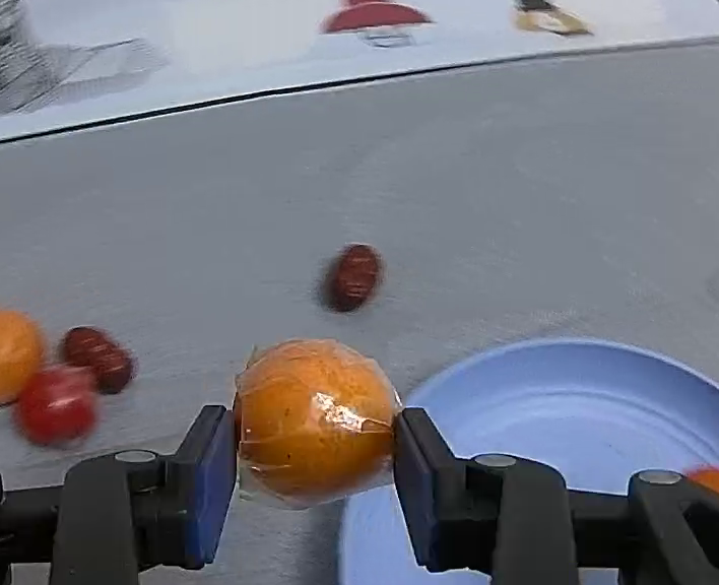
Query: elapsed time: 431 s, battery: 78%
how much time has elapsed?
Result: 431 s
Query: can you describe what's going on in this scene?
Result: a black gripper is holding an orange fruit wrapped in clear plastic above a grey table. there's a light blue plate on the right, and on the left a round red item, another orange one and a wrinkly dark red one, with one more dark red one near the middle. the background at the top is white with a few partly visible coloured shapes.
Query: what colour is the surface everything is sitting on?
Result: grey
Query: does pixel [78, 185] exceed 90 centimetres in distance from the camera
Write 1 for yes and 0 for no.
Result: 0
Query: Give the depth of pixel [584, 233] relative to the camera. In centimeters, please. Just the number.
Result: 40.1
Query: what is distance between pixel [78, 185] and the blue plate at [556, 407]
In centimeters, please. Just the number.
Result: 26.6
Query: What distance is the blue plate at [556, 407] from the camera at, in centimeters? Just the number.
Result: 32.0
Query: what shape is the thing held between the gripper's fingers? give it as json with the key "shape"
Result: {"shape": "round"}
